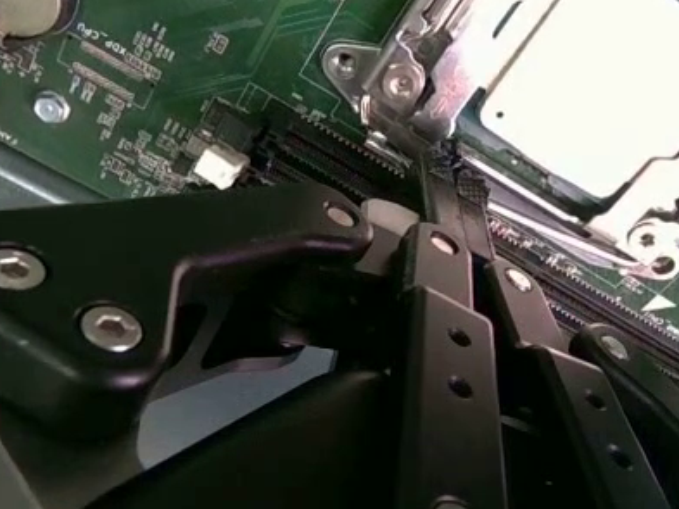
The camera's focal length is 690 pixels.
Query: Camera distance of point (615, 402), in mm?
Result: About 94 millimetres
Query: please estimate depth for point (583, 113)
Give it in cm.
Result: About 14.2 centimetres
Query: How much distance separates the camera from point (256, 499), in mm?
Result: About 68 millimetres
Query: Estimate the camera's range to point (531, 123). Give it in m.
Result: About 0.144 metres
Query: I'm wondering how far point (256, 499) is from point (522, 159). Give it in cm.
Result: About 11.1 centimetres
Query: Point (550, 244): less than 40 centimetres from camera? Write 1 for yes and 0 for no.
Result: 1
